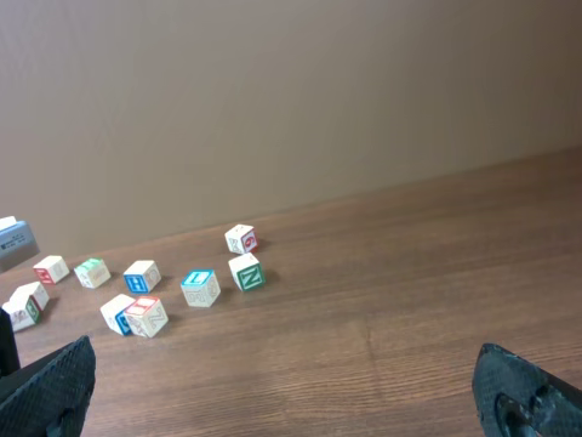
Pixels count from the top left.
To set a sponge in the same half of the image as the airplane cube seen at 200,289, should the robot put it in the left or right half? Answer: Left.
Is a right pan the correct fix for the airplane cube seen at 200,289 being off-centre? Answer: No.
